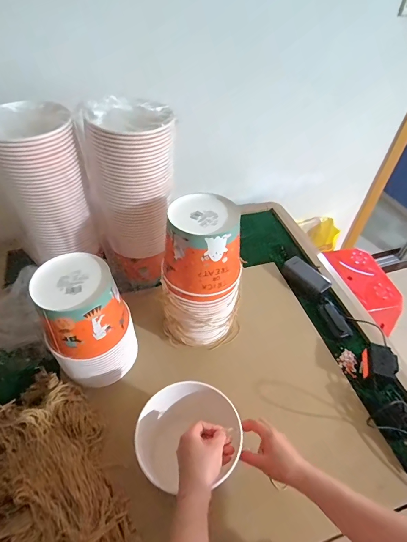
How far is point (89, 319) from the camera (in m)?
0.561
